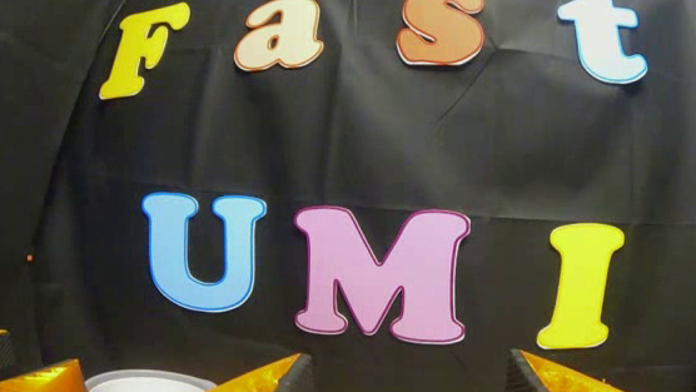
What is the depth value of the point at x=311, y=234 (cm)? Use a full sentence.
The point at x=311, y=234 is at a depth of 90.4 cm.
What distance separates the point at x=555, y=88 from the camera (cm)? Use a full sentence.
The point at x=555, y=88 sits 82.3 cm from the camera.
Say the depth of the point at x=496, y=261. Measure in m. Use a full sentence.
The camera is separated from the point at x=496, y=261 by 0.819 m.
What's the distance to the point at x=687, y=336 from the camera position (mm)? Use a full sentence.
The point at x=687, y=336 is at a depth of 702 mm.
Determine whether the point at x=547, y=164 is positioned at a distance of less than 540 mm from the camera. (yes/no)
No
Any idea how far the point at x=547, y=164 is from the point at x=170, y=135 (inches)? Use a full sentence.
Going straight from the point at x=547, y=164 to the point at x=170, y=135 covers 37.8 in.
